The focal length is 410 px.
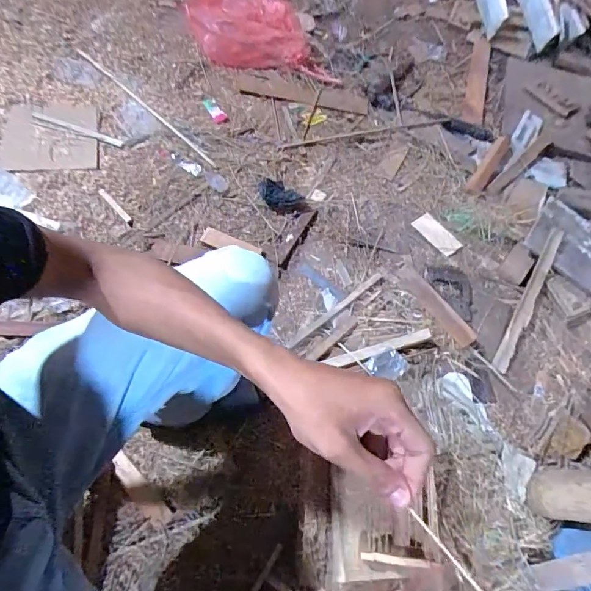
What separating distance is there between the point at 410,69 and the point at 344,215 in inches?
25.77

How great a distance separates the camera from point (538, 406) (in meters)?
0.859

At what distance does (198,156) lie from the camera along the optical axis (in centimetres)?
100.8

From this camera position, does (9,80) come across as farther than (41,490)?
Yes

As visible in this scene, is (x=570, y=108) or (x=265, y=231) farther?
(x=570, y=108)

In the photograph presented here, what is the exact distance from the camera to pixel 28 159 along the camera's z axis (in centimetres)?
91.7

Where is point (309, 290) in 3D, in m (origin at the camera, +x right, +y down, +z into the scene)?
(0.033, -0.012, 0.946)

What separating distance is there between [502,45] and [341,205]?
0.861 meters

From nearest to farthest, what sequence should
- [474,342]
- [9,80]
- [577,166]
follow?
[474,342] < [9,80] < [577,166]

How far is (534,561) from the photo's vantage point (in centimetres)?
70.0

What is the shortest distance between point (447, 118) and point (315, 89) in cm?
38.8

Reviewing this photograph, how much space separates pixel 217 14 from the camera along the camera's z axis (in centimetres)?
108.9

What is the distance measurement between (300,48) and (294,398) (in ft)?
3.775

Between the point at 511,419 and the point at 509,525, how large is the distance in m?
0.207

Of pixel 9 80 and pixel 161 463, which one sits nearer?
pixel 161 463

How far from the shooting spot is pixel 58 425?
43.1cm

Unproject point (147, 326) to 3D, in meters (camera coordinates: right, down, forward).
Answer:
(-0.133, 0.028, 0.370)

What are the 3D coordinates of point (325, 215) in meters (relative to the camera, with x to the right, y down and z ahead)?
(0.073, -0.197, 1.012)

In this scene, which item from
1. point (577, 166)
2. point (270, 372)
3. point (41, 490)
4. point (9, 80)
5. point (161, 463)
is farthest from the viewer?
point (577, 166)

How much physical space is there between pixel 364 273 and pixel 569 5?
1.252m

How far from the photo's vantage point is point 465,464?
76.1cm

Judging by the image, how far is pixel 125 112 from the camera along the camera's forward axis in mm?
1012

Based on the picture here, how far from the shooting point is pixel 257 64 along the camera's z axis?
1.127 m
